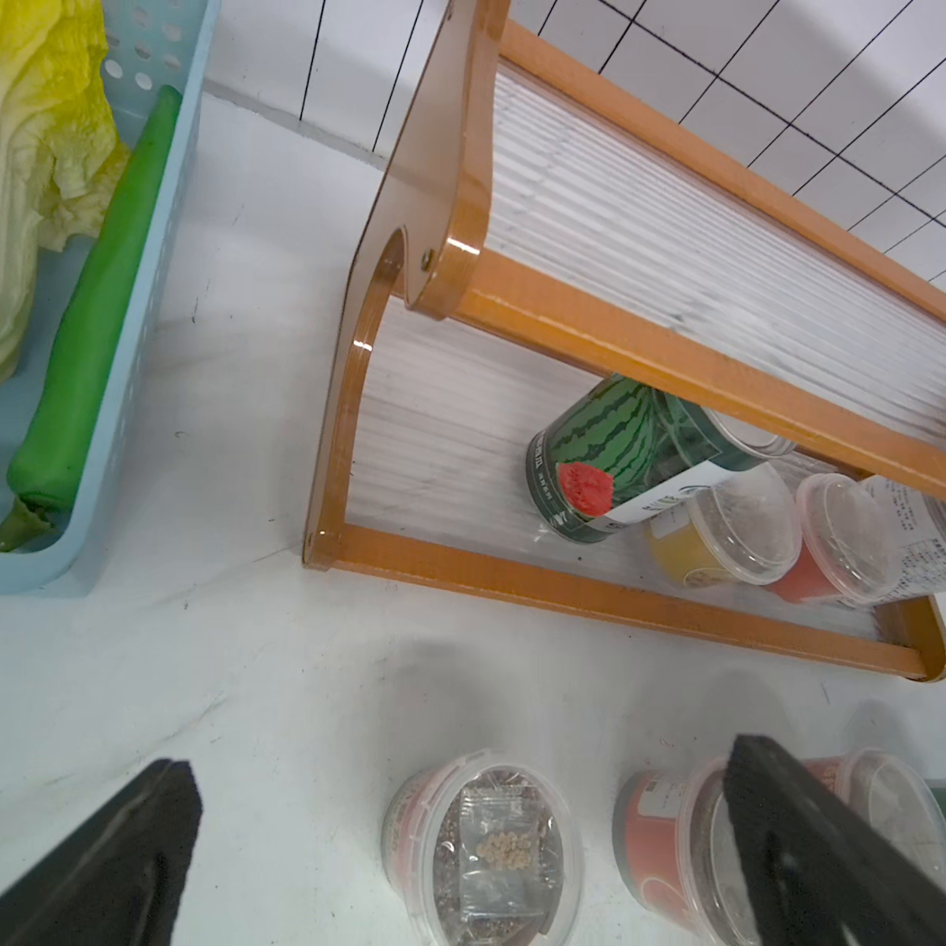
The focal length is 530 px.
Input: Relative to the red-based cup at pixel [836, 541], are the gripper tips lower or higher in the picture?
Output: Lower.
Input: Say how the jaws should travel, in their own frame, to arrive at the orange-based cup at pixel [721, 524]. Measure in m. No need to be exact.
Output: Right 0.16 m, down 0.07 m, forward 0.18 m.
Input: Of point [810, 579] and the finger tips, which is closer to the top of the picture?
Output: Point [810, 579].
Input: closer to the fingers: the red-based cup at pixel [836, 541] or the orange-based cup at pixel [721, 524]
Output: The orange-based cup.
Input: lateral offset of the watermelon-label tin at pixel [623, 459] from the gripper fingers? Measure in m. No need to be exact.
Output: Right 0.10 m.
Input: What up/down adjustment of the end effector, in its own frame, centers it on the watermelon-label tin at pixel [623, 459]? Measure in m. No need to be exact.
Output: Down 0.02 m.
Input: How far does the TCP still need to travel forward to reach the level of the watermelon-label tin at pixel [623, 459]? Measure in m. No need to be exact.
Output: 0.17 m.
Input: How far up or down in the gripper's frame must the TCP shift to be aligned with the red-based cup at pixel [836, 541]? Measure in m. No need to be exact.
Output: Down 0.09 m.
